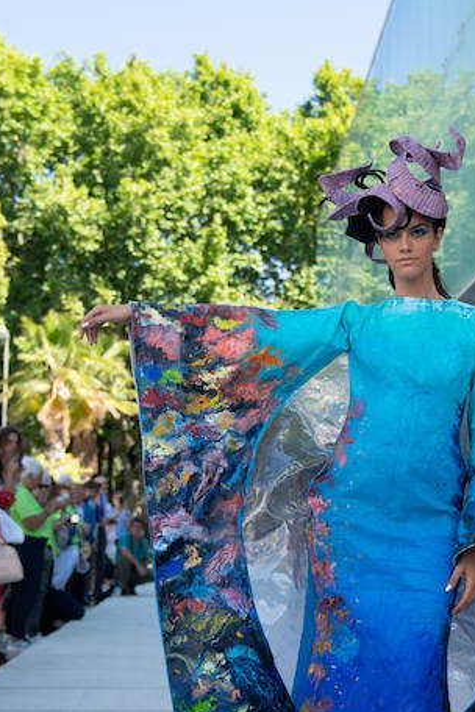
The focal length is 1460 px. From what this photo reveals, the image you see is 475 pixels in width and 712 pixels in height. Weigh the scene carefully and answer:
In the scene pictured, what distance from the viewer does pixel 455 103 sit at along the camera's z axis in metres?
16.2

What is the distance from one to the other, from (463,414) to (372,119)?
66.8 feet

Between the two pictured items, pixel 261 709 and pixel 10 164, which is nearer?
pixel 261 709

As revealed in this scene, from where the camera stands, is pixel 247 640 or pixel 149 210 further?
pixel 149 210

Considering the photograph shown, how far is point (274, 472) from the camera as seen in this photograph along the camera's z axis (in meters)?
3.70

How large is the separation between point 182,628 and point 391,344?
2.78ft

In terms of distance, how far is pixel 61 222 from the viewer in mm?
36487

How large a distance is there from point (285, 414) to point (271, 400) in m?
0.12

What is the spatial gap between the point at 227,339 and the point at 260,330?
0.09 meters

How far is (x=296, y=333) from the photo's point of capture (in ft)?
11.7

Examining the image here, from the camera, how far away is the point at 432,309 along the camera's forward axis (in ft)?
11.3

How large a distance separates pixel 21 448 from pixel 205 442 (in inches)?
276

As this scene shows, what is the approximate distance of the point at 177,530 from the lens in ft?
11.7

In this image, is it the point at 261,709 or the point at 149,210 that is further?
the point at 149,210

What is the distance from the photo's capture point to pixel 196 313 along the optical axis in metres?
3.64

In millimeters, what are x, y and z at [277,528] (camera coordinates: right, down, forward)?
(100, 435, 3676)

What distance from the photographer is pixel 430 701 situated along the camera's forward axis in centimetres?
322

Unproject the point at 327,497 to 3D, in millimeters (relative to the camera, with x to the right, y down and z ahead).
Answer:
(210, 330, 3408)

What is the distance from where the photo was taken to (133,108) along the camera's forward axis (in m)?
37.4

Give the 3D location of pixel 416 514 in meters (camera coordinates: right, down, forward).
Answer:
(0.41, 0.36, 3.31)

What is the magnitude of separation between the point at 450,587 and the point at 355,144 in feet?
75.7
